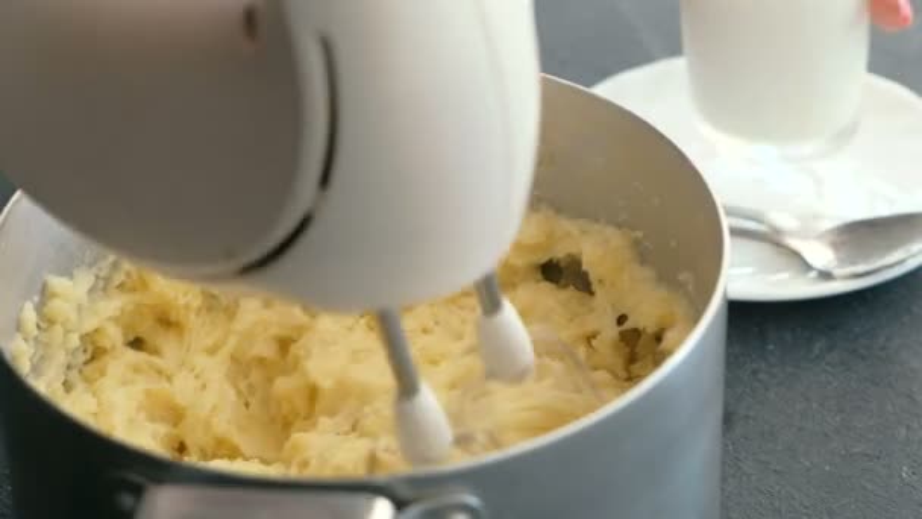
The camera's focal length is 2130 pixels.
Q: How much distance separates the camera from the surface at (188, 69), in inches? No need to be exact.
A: 16
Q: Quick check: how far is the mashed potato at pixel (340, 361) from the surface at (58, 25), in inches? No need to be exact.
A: 8
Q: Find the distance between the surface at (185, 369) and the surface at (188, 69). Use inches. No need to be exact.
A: 8
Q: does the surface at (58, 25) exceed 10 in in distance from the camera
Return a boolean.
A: true
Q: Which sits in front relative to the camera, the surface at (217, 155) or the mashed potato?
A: surface at (217, 155)
